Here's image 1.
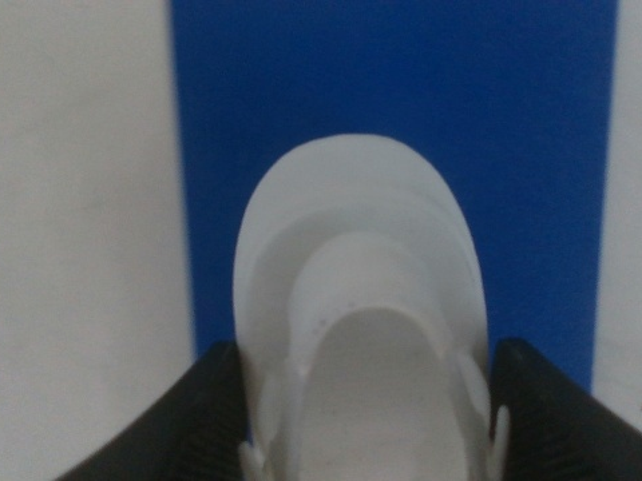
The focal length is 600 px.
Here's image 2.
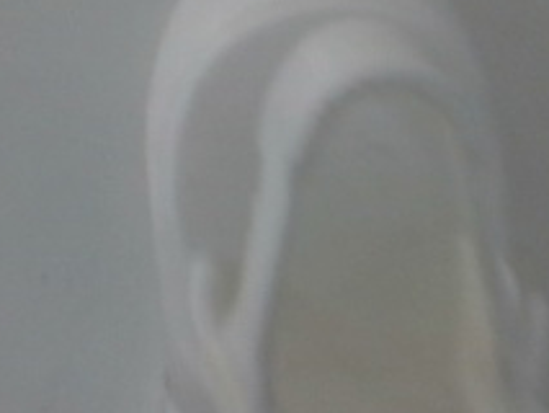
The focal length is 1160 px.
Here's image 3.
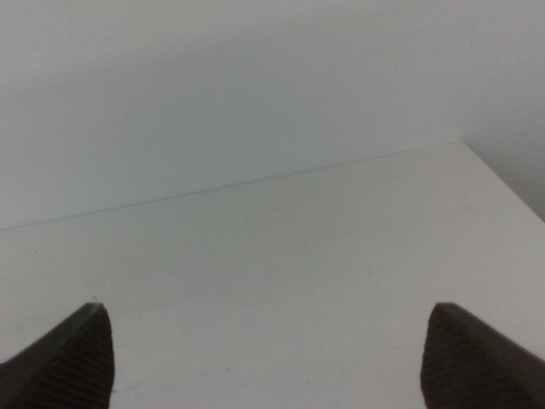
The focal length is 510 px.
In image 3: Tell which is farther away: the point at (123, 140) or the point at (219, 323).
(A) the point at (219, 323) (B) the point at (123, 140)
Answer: B
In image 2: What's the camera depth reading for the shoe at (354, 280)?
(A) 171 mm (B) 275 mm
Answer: A
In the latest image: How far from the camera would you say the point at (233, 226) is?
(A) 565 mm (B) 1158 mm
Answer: A
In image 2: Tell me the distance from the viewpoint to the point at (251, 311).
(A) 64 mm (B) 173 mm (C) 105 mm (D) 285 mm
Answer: B
